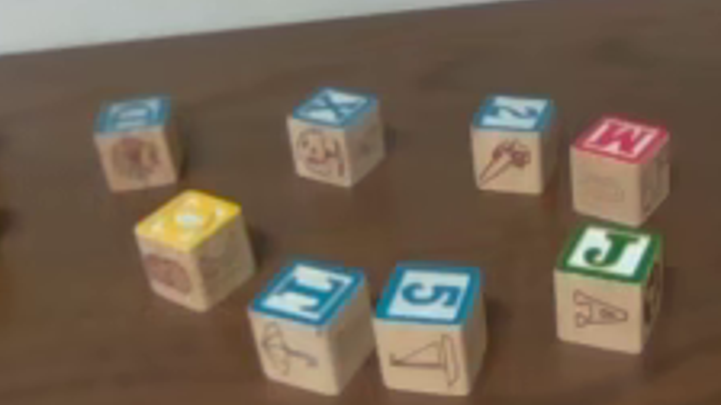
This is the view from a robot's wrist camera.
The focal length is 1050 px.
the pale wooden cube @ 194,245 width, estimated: 4.2 centimetres
